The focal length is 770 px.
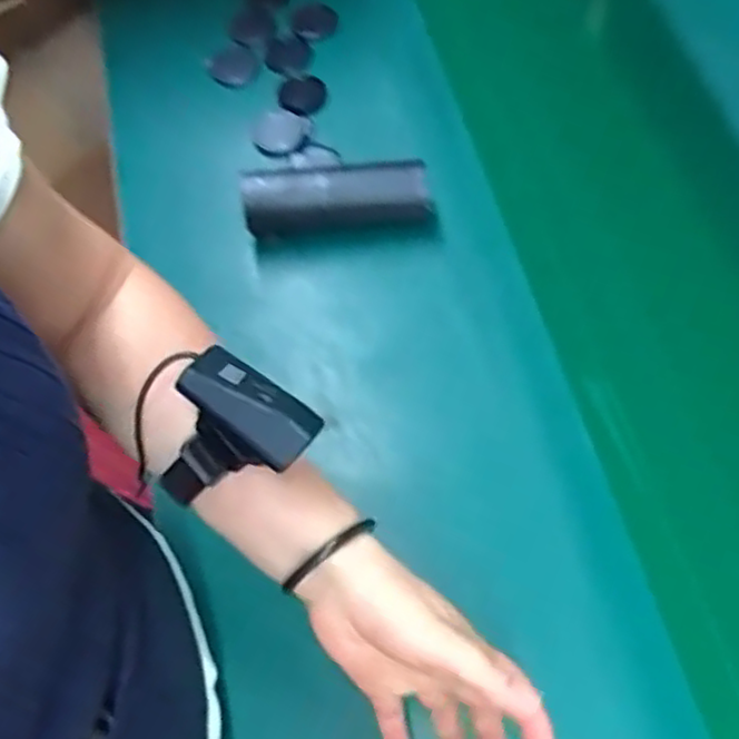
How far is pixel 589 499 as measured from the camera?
59.1cm

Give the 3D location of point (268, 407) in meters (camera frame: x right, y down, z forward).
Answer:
(-0.049, 0.019, 0.373)

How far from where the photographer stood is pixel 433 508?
1.981 ft

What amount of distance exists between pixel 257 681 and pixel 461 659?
0.228 meters

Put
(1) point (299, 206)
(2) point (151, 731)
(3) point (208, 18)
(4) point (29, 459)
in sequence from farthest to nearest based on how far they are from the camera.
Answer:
(3) point (208, 18) > (1) point (299, 206) > (2) point (151, 731) > (4) point (29, 459)

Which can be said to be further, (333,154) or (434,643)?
(333,154)

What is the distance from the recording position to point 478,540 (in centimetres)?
59.4

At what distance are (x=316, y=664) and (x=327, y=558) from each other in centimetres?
20.4

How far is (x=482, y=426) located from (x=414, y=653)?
0.260 meters

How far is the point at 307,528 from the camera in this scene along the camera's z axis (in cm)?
39.9

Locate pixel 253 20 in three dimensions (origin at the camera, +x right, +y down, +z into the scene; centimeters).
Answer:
(-12.8, -38.3, 84.1)

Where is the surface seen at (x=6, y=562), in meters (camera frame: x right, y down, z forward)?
(-0.114, 0.060, 0.240)

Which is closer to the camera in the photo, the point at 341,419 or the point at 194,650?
the point at 194,650

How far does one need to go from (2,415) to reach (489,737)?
325 mm

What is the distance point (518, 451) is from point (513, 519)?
53 millimetres

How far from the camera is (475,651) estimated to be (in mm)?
376

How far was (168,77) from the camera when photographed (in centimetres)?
82.8

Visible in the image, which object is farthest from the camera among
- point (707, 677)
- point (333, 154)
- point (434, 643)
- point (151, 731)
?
point (333, 154)

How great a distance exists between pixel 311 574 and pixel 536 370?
0.982 ft

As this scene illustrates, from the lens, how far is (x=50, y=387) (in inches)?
10.66

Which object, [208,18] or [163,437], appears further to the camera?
[208,18]

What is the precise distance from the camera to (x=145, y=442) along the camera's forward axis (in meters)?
0.408

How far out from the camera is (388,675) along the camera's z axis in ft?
1.357
